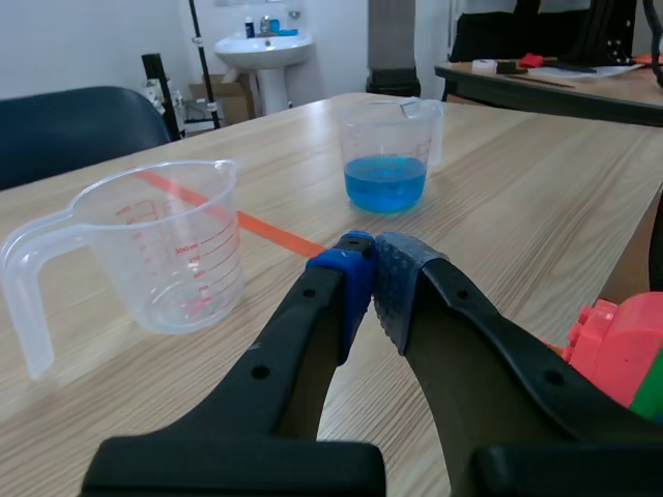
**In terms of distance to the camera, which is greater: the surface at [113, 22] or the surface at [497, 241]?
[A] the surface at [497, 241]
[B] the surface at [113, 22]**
[B] the surface at [113, 22]

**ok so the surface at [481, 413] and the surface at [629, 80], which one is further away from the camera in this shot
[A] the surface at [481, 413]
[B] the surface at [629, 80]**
[B] the surface at [629, 80]

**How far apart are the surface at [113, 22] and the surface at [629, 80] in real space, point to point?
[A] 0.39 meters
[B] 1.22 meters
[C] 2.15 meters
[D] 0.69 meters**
[C] 2.15 meters

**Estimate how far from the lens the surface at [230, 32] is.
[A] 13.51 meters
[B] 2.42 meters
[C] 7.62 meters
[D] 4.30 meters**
[B] 2.42 meters

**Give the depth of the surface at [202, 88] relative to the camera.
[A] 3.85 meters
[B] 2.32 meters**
[B] 2.32 meters

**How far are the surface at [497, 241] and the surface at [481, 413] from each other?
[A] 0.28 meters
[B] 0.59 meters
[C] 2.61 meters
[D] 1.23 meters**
[A] 0.28 meters

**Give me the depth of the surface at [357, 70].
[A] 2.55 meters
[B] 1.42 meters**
[A] 2.55 meters

